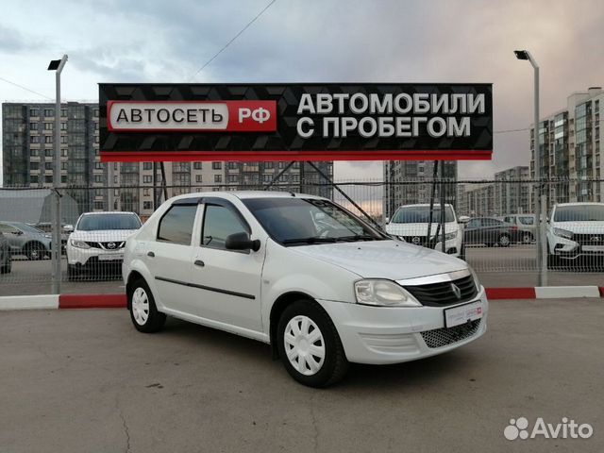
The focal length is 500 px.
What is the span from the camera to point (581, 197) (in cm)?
920

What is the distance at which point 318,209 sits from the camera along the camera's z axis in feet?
17.5

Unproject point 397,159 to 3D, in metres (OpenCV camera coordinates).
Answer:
(2.16, -1.52, 11.29)

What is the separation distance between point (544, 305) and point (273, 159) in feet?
20.2

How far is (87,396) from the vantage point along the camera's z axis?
154 inches

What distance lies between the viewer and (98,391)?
4035 mm

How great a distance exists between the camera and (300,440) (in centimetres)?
311

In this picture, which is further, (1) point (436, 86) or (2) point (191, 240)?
(1) point (436, 86)

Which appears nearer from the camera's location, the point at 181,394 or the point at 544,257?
the point at 181,394

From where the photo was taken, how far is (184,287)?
5254mm

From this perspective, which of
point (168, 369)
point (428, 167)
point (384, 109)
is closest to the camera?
point (168, 369)

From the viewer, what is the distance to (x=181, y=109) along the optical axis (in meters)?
11.0

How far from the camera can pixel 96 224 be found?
10.5m

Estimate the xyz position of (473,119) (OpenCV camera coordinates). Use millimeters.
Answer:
(3835, -2398, 11203)

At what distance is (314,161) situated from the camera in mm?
11273

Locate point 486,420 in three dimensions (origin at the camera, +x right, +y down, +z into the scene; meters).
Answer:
(1.24, 1.30, 3.35)

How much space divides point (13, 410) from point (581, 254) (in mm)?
9444

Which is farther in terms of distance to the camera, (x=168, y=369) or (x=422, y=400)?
(x=168, y=369)

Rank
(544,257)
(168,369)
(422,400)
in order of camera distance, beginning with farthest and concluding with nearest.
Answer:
(544,257) → (168,369) → (422,400)

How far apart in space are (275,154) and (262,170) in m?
2.19

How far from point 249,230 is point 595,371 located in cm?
329

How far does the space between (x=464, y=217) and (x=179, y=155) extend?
6.16m

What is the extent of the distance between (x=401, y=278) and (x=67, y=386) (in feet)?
9.48
